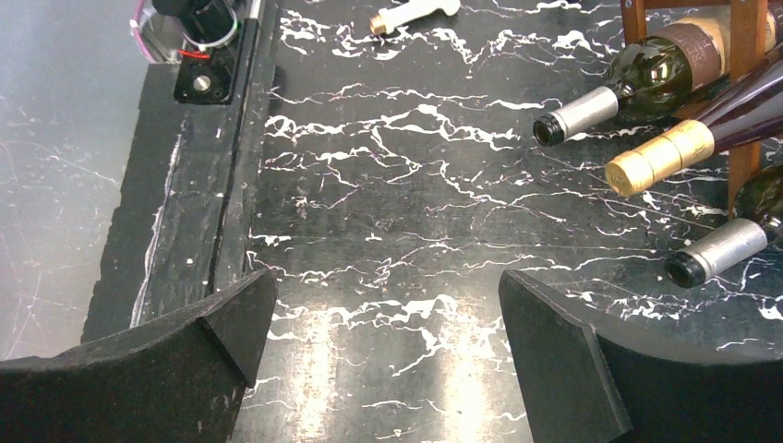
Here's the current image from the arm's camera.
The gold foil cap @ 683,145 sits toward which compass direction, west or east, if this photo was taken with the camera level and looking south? west
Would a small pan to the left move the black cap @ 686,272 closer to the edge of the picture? yes
